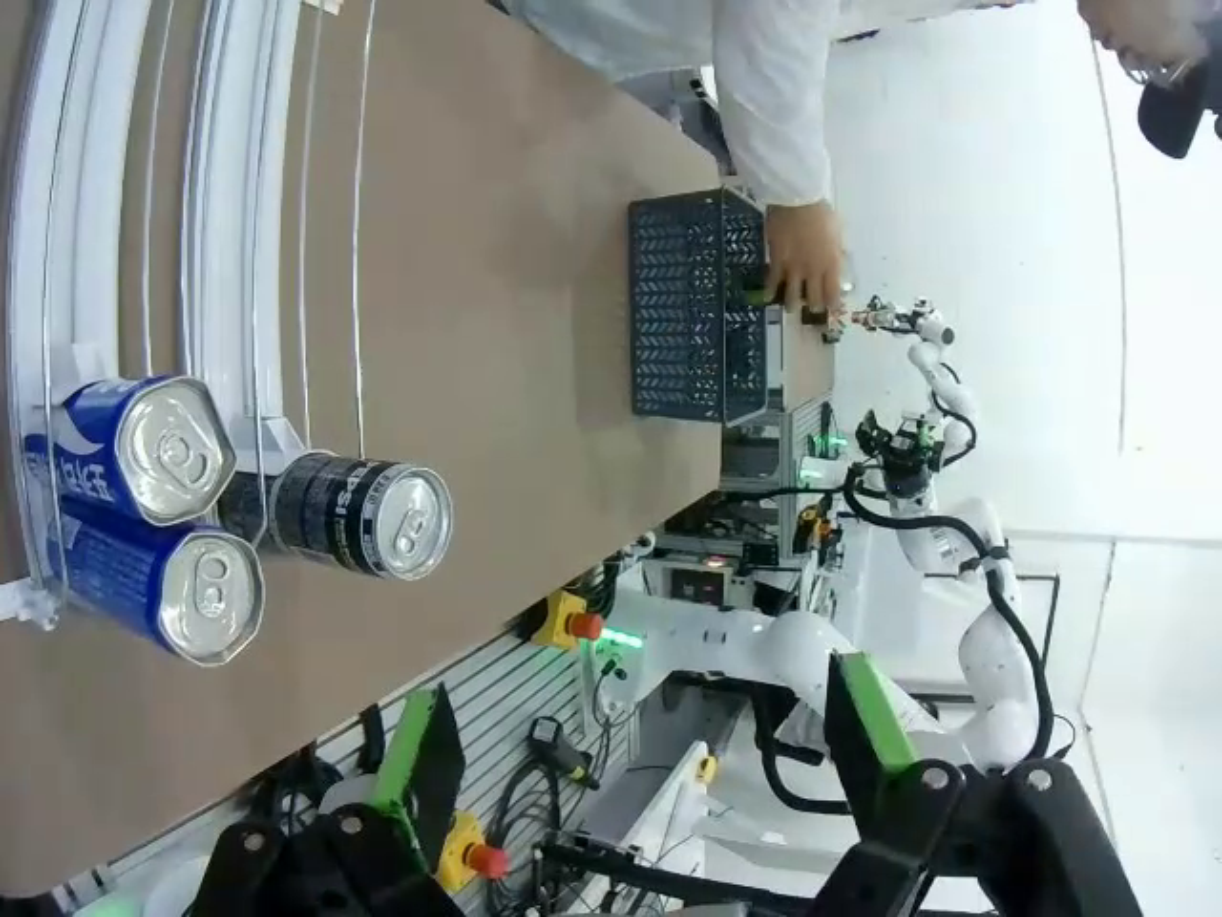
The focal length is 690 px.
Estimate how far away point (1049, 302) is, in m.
3.491
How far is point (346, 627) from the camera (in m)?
0.468
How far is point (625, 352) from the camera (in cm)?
85.6
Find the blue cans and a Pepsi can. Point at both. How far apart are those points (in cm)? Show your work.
Blue cans: at (163, 449), depth ≈ 20.0 cm
Pepsi can: at (363, 516), depth ≈ 29.8 cm
Difference in the image plane ≈ 4.7 cm
Depth difference = 29.8 - 20.0 = 9.8 cm
Distance = √(difference in the image plane² + depth difference²) = √(4.7² + 9.8²) = 10.9 cm
